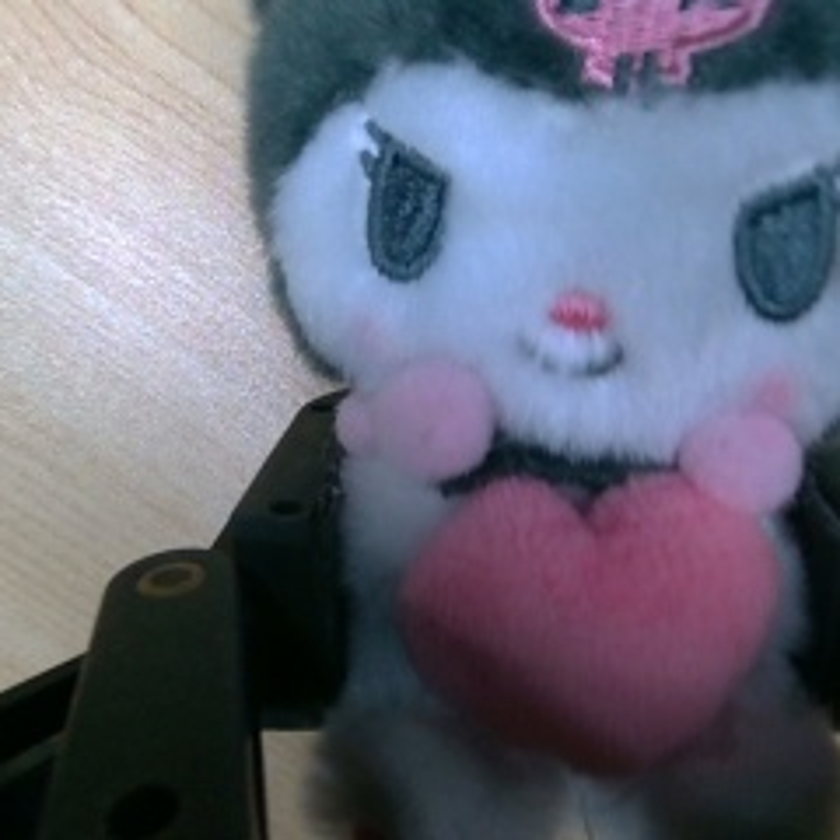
Looking at this photo directly, which side of the picture is the pink heart at x=586, y=621 on, left or right? Return JSON.
Answer:
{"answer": "right"}
Is the right half of the image free of the pink heart at x=586, y=621? Return JSON.
Answer:
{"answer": "no"}
Rotating the picture 90 degrees counterclockwise, which would sit farther right, the pink heart at x=586, y=621 or the small plush doll at x=635, y=211? Return JSON.
Answer:
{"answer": "the pink heart"}
